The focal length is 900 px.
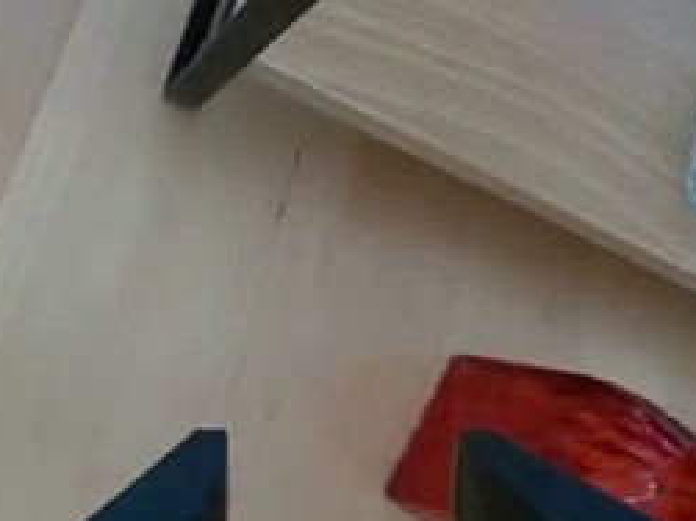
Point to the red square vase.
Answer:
(614,475)

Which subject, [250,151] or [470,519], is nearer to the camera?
[470,519]

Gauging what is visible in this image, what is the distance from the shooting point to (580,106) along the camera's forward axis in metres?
0.263

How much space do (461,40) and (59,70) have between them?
0.109 metres

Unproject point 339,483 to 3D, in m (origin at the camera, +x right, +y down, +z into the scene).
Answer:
(-0.003, 0.068, 0.269)

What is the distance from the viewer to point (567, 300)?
0.313 meters

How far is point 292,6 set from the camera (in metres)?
0.180

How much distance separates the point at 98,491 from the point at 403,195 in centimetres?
12.9

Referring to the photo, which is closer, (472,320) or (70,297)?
(70,297)

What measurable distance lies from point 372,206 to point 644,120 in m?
0.082

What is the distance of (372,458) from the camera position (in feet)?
0.902

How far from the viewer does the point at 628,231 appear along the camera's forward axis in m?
0.268

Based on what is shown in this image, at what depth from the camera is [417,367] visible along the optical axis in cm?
28.5

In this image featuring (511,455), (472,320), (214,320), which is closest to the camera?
(511,455)

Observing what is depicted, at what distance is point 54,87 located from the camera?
241 mm

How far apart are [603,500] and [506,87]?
18.1 centimetres

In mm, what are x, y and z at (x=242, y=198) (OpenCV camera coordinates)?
(-32, -18, 263)

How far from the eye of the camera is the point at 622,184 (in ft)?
0.879
